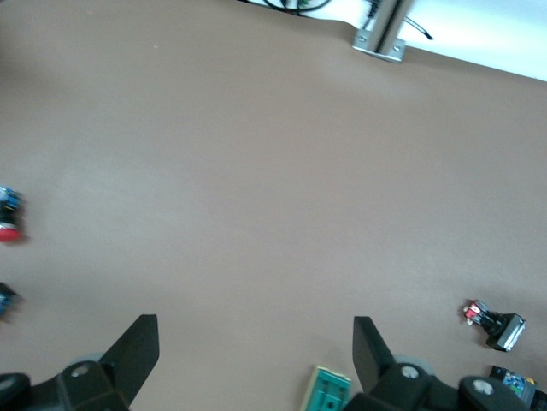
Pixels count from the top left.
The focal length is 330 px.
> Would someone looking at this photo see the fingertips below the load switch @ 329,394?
No.
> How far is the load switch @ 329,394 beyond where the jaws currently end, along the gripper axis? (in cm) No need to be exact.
22
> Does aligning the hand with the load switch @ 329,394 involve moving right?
Yes.
